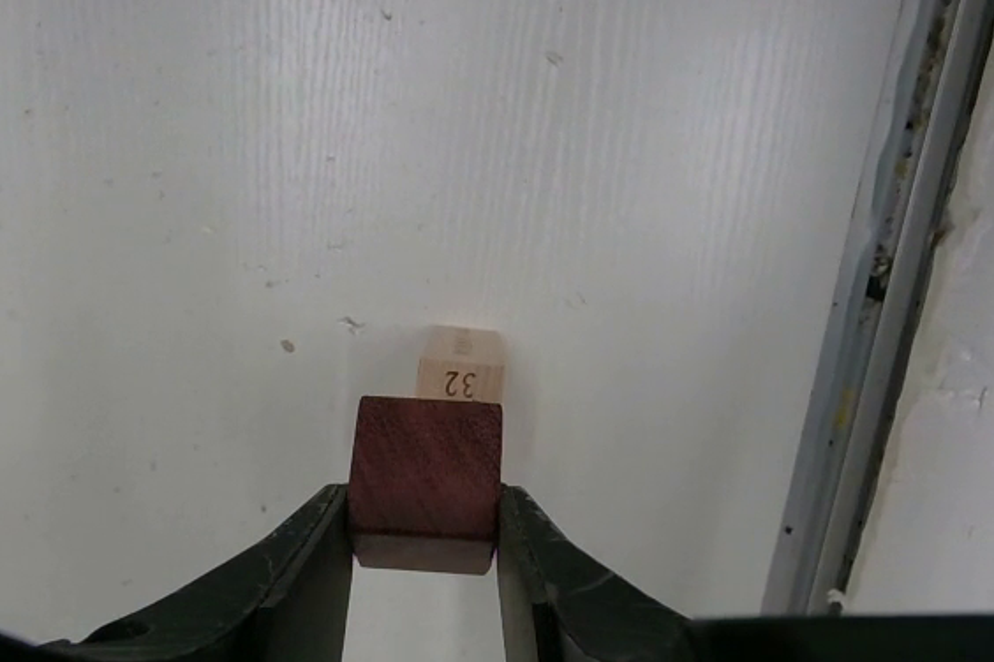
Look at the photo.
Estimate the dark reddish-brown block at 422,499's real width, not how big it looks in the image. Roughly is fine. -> 3 centimetres
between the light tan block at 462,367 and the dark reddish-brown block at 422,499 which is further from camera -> the light tan block
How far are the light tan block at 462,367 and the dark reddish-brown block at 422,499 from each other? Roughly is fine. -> 7 centimetres
